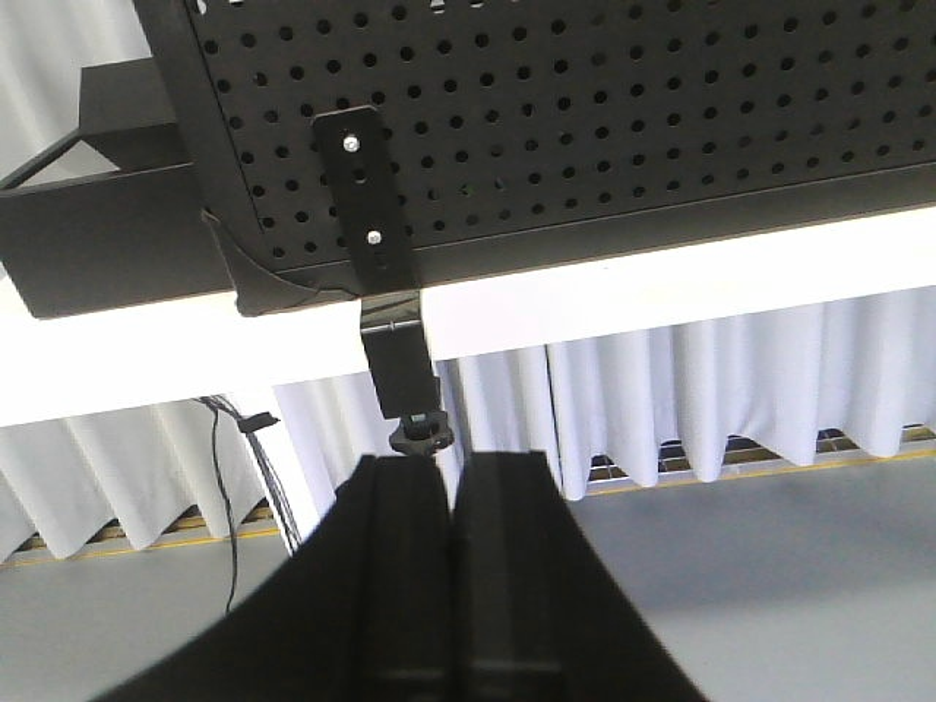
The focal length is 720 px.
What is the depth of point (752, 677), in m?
1.030
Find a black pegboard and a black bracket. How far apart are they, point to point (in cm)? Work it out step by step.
Black pegboard: pixel (541, 113), depth ≈ 31.9 cm
Black bracket: pixel (348, 138), depth ≈ 32.1 cm
Offset across the image ≈ 8.6 cm
Depth offset = 32.1 − 31.9 = 0.2 cm
Distance = √(offset across the image² + depth offset²) = √(8.6² + 0.2²) = 8.6 cm
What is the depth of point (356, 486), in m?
0.101
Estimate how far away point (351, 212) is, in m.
0.340
